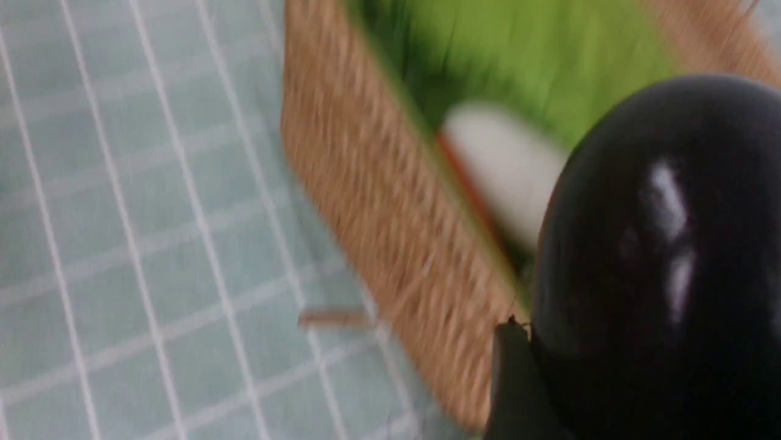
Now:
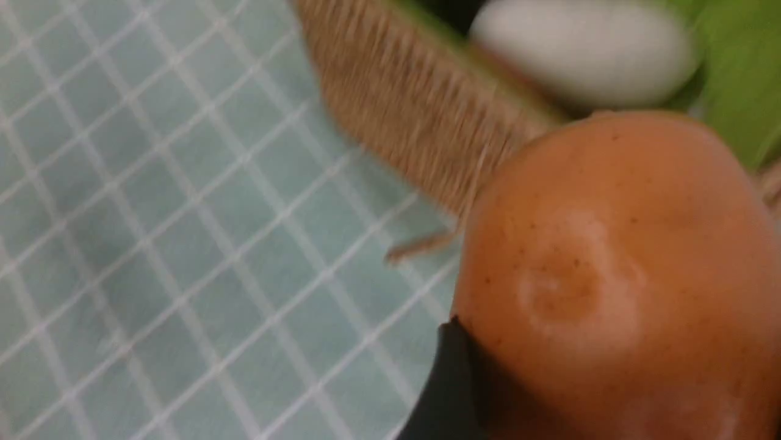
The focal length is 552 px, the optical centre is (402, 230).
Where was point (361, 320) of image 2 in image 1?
[248, 371]
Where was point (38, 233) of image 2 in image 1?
out of view
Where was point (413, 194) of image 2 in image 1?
[340, 258]
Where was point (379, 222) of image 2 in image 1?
[298, 274]
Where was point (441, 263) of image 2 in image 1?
[346, 340]
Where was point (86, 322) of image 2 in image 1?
out of view
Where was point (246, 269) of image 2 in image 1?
[145, 272]
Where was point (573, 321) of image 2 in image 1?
out of view
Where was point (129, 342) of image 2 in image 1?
out of view
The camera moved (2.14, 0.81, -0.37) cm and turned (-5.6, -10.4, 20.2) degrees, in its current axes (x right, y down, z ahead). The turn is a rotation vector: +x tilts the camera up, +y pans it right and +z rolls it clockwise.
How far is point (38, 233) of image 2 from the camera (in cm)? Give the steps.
Same point in image 1: out of view, so can't triangulate
Depth by eye ≈ 39.2 cm
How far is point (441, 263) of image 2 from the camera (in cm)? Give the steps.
Same point in image 1: (346, 340)
Lens distortion: small
With the camera's turn undone = (346, 340) rotated by (5.6, 10.4, -20.2) degrees = (476, 281)
Shift in x = 476 − 441 = 35 px
Pixels from centre = 476 − 402 = 74 px
Depth = (focal length × move right − pixels from centre × move ahead) ÷ shift = (552 × 2.14 − 74 × (-0.37)) ÷ 35 = (1181.28 − (-27.38)) ÷ 35 = 1208.66 ÷ 35 = 34.5 cm
